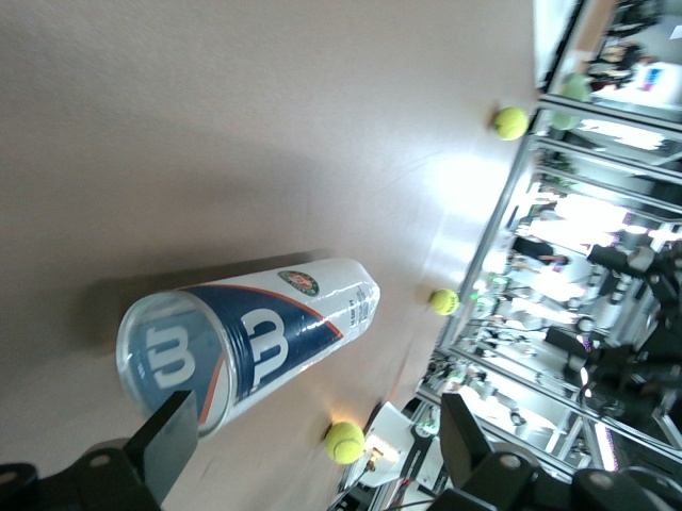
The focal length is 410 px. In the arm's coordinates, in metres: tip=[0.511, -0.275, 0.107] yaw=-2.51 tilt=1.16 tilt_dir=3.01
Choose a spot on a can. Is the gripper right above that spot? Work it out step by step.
Can: pixel (257, 345)
Where the gripper would land: (200, 346)
Offset right in the picture: about 0.021 m
Offset up in the picture: about -0.015 m
Picture right, in the arm's axes = (cos(yaw), sin(yaw)) = (cos(-2.51), sin(-2.51)) = (-0.807, -0.590)
Picture up, in the arm's axes = (-sin(yaw), cos(yaw)) = (0.590, -0.807)
Move = offset right * picture right + offset up * picture up = 0.021 * (-0.807, -0.590) + (-0.015) * (0.590, -0.807) = (-0.026, 0.000) m
New position = tip + move = (0.511, -0.275) + (-0.026, 0.000) = (0.485, -0.275) m
Length of the move = sqrt((-0.026)^2 + 0.000^2) = 0.026 m
Lined up (within 0.02 m)? 0.026 >= 0.02, so no
